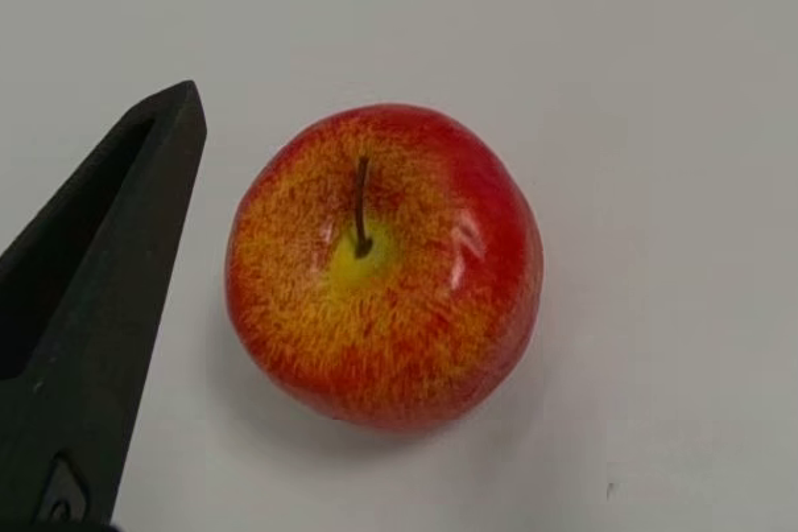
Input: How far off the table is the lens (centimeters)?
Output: 23.9cm
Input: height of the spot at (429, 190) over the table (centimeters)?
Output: 6.9cm
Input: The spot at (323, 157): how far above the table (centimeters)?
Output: 6.7cm
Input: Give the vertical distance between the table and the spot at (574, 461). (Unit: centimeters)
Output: 0.0cm
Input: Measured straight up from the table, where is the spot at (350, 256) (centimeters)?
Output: 6.1cm
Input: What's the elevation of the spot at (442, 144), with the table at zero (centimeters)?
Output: 6.8cm
